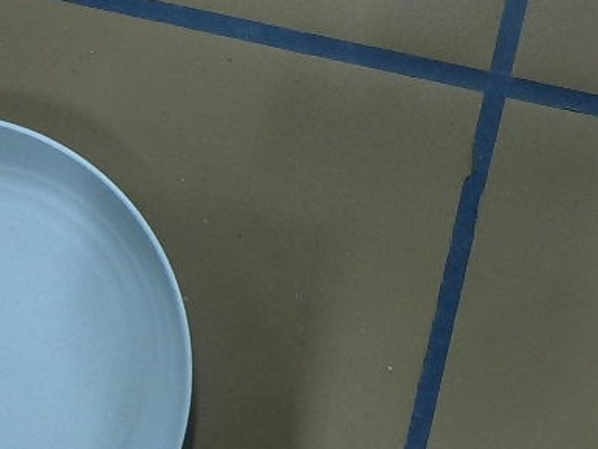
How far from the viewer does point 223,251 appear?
34.3 centimetres

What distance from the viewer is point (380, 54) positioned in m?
0.33

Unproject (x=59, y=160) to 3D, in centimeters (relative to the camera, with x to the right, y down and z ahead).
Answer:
(-10.7, -2.9, 32.9)

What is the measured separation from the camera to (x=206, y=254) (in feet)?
1.13

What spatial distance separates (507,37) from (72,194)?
215 mm

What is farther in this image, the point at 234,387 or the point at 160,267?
the point at 234,387

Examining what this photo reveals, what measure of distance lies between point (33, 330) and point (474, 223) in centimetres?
21.2

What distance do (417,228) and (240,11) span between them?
13.3 cm

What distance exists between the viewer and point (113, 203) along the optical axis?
0.33 m

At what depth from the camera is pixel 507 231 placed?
1.078ft

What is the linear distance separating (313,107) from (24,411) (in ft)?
0.64

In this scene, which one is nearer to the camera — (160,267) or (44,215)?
(160,267)

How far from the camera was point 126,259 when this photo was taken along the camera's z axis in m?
0.34

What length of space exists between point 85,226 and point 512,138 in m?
0.20

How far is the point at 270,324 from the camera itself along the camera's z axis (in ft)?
1.12

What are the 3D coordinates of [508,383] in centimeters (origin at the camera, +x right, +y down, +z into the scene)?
(9.7, 7.4, 33.1)

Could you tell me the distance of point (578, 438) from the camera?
1.076 feet

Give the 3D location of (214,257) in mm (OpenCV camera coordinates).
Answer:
(-40, 16, 344)

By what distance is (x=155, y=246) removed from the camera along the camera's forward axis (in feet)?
1.04

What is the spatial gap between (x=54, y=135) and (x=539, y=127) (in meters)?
0.23
